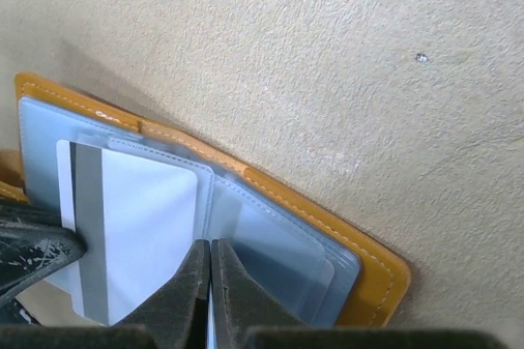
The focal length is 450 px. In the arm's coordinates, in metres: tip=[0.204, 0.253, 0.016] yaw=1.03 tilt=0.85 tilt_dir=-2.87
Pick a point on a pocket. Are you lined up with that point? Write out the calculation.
Pocket: at (269, 241)
Spot straight below the gripper: (231, 237)
Gap right in the picture ~ 0.021 m
Gap up in the picture ~ 0.008 m
Picture right, in the arm's axes = (cos(yaw), sin(yaw)) = (cos(1.03), sin(1.03)) = (0.515, 0.857)
Picture up, in the arm's axes = (-sin(yaw), cos(yaw)) = (-0.857, 0.515)
Move = gap right * picture right + gap up * picture up = 0.021 * (0.515, 0.857) + 0.008 * (-0.857, 0.515) = (0.004, 0.022) m
Goal = tip + move = (0.204, 0.253) + (0.004, 0.022) = (0.208, 0.275) m
Length of the move = sqrt(0.004**2 + 0.022**2) = 0.022 m
Lined up (within 0.02 m)? 0.022 >= 0.02, so no
